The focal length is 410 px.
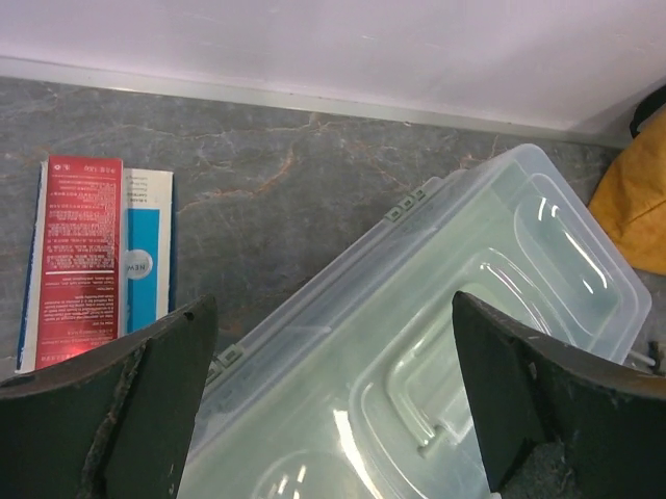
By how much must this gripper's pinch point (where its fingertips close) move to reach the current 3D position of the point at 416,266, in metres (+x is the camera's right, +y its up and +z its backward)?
(0.055, 0.009, -0.129)

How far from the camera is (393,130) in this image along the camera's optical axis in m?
0.570

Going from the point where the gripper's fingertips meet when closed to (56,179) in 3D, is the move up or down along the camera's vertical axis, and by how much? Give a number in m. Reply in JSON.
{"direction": "up", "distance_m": 0.079}

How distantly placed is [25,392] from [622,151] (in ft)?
2.792

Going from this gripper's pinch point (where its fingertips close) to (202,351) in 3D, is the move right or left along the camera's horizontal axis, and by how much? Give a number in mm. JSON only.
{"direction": "left", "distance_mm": 43}

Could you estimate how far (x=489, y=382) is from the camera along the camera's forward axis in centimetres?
11.2

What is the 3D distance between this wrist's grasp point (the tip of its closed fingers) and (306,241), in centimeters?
33.5

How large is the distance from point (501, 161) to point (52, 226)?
0.371 metres

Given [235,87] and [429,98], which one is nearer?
[235,87]

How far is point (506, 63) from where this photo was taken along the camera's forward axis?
0.530 m

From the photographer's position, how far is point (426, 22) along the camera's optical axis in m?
0.446

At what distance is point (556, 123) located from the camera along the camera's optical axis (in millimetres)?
695

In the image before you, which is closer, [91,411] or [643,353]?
[91,411]

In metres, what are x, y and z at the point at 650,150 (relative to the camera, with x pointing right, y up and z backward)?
(0.484, 0.156, -0.627)

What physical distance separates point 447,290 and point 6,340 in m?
0.375

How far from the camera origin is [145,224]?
0.392 meters

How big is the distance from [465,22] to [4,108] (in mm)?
487

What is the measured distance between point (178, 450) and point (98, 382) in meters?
0.049

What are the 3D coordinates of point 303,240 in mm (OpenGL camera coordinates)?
(-42, 12, -479)

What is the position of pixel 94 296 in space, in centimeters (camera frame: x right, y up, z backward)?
(-19.7, -3.7, -32.4)

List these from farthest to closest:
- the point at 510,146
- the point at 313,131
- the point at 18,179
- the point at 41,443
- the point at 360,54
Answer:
1. the point at 510,146
2. the point at 313,131
3. the point at 360,54
4. the point at 18,179
5. the point at 41,443

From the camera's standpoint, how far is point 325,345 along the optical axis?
0.242 m

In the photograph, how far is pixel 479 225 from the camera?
12.06 inches

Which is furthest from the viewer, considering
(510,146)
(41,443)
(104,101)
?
(510,146)

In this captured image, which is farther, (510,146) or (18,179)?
(510,146)

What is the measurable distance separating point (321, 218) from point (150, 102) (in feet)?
0.760

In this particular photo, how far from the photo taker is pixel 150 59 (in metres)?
0.441
